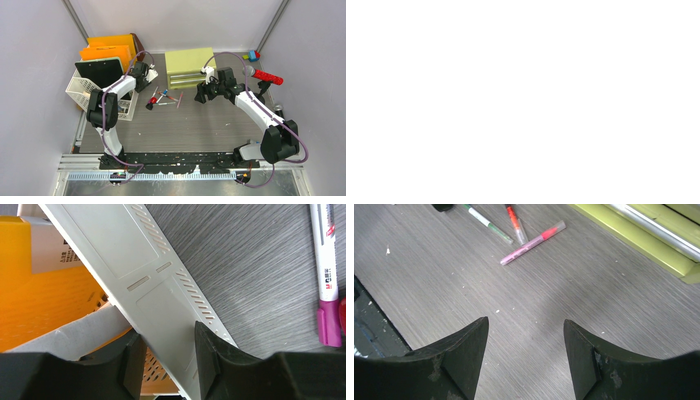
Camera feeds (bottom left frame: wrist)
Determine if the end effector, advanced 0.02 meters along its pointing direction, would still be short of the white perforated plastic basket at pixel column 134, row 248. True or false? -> True
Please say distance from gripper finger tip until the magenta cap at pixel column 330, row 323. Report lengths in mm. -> Estimated at 120 millimeters.
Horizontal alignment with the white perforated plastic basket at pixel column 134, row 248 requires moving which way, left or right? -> Confirmed: left.
